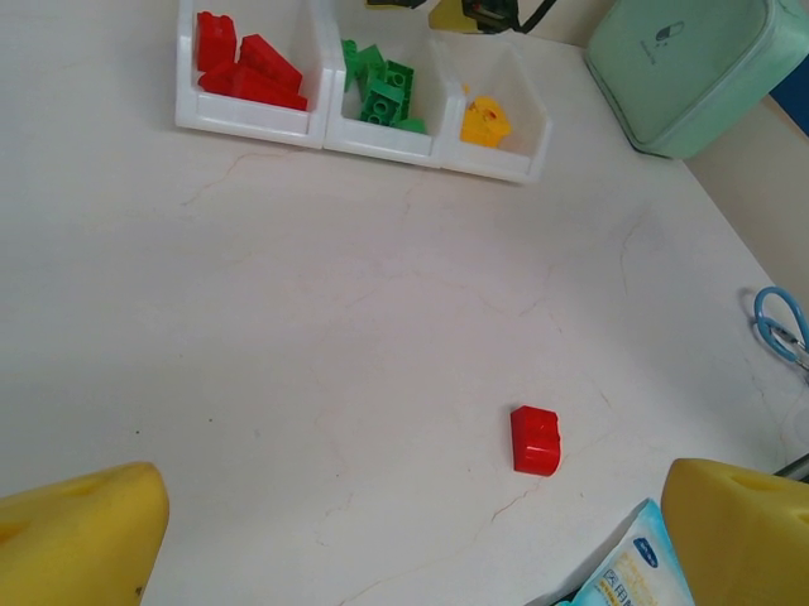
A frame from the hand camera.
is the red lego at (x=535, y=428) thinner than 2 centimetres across no
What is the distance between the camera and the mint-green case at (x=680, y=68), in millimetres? 674 millimetres.
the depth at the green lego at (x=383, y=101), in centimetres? 46 centimetres or so.
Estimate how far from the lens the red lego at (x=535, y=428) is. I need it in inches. Estimated at 15 inches.
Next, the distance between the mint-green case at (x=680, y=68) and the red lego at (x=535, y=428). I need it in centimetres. About 58 centimetres, straight-line.
